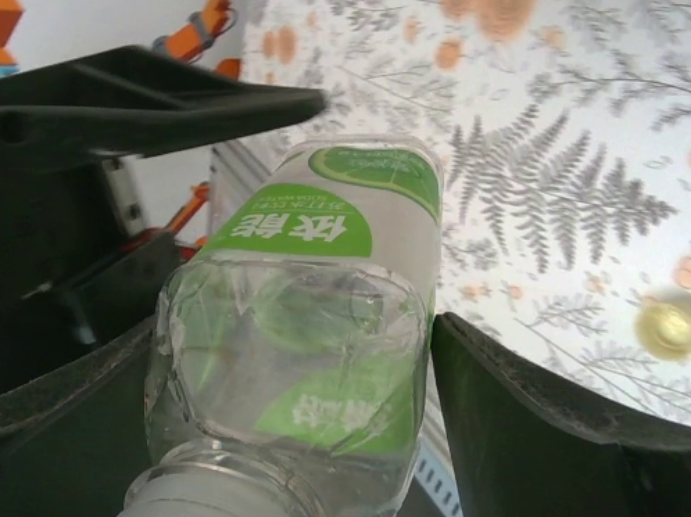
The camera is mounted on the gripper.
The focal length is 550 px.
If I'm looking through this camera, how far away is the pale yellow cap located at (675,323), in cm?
29.4 cm
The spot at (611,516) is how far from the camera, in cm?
6.1 cm
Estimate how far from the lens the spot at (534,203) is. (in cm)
35.2 cm
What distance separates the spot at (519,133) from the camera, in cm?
35.2 cm
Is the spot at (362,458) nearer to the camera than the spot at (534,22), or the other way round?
the spot at (362,458)
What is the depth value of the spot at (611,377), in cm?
32.9 cm
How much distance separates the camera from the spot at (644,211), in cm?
29.7 cm
